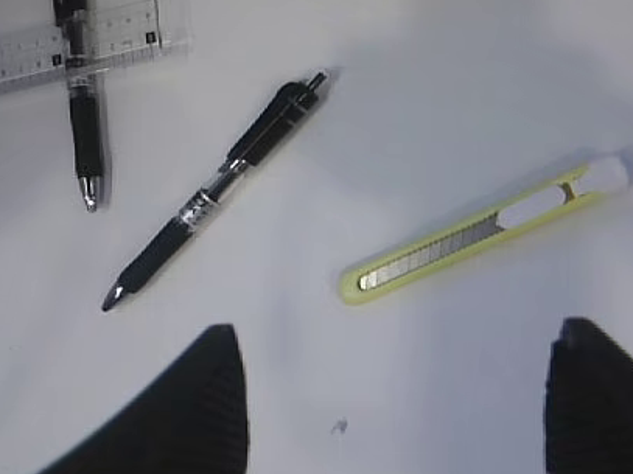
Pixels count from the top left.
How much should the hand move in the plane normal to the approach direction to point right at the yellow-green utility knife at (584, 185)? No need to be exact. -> Go 8 cm to the right and 5 cm down.
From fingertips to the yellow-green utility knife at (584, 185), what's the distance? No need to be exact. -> It measures 19 cm.
